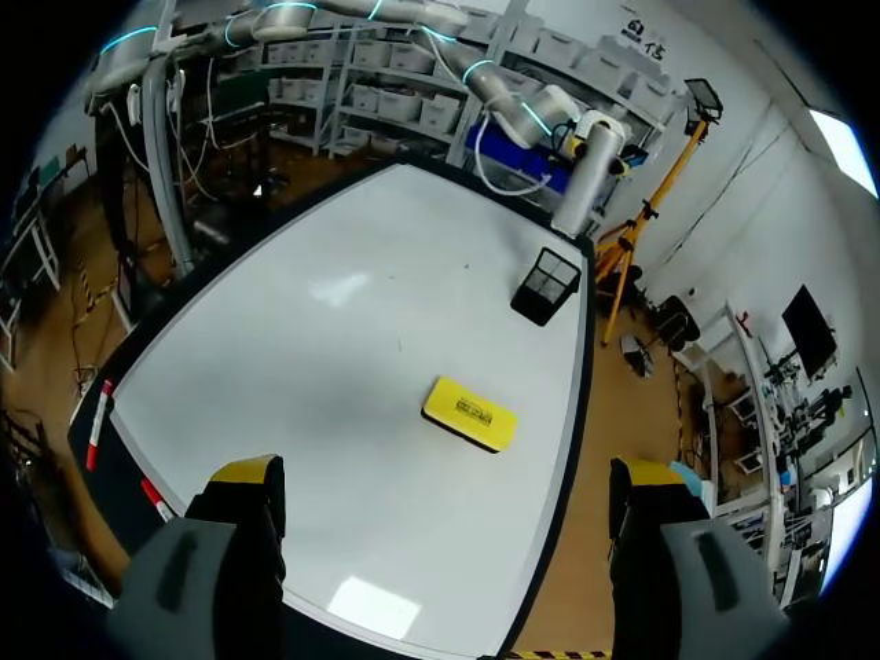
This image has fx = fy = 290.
In reality, the holder seen at (546, 288) is 2.9 inches wide.
The depth of the holder seen at (546, 288) is 17.0 inches.
Judging by eye, the probe seen at (576, 193) is 13.6 inches from the camera.
Measured from the camera, the eraser seen at (468, 414) is 12.7 inches away.
